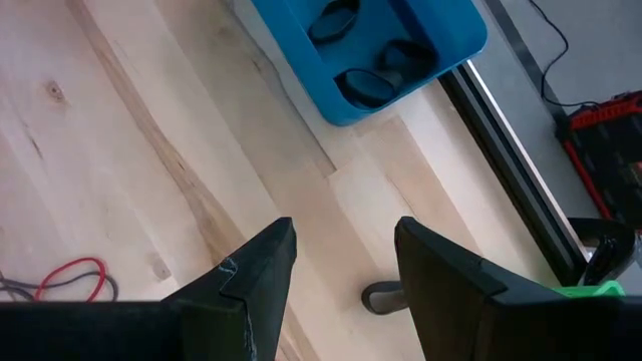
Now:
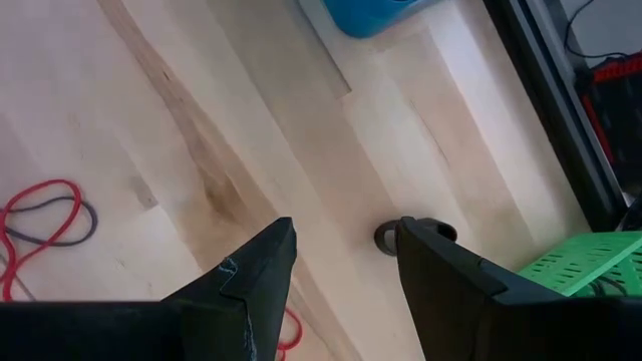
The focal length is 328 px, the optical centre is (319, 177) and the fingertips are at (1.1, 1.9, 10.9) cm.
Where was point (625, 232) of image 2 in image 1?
[587, 286]
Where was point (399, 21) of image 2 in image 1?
[376, 111]
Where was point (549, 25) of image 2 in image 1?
[499, 109]
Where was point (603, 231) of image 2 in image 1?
[569, 285]
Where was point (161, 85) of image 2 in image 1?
[176, 174]
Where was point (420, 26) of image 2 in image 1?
[393, 113]
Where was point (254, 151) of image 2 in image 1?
[253, 226]
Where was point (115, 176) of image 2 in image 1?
[135, 252]
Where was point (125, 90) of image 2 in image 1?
[147, 179]
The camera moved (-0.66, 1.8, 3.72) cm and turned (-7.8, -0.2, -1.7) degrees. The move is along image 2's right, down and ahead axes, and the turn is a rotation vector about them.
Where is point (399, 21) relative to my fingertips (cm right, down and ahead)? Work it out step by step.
In image 1: (376, 111)
Lens distortion: small
Without the rotation = (376, 111) rotated by (7.8, 0.2, 1.7) degrees = (382, 65)
Parallax in y = 65 - 21 = 44 px
Pixels from centre = 65 - 177 = -112 px
Depth = (focal length * move down - pixels from centre * move ahead) / parallax = (328 * 1.8 - (-112) * 3.72) / 44 = (590.4 - (-416.64)) / 44 = 1007.04 / 44 = 22.9 cm
Right of the camera = (x - centre x) * depth / focal length = (399 - 319) * 22.9 / 328 = 5.6 cm
Down from the camera = (y - centre y) * depth / focal length = (21 - 177) * 22.9 / 328 = -10.9 cm
From the fingertips = (right, down, depth) - fingertips = (5.6, -10.9, 22.9) - (1.1, 1.9, 10.9) = (4.5, -12.8, 12.0) cm
Between the fingers? no
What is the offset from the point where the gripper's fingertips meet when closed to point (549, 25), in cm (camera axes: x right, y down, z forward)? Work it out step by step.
In image 1: (499, 109)
Lens distortion: small
Without the rotation = (499, 109) rotated by (7.8, 0.2, 1.7) degrees = (510, 66)
Parallax in y = 66 - 25 = 41 px
Pixels from centre = 66 - 177 = -111 px
Depth = (focal length * move down - pixels from centre * move ahead) / parallax = (328 * 1.8 - (-111) * 3.72) / 41 = (590.4 - (-412.92)) / 41 = 1003.32 / 41 = 24.5 cm
Right of the camera: about 17.5 cm
Down from the camera: about -11.4 cm
From the fingertips = (right, down, depth) - fingertips = (17.5, -11.4, 24.5) - (1.1, 1.9, 10.9) = (16.4, -13.3, 13.6) cm
Between the fingers? no
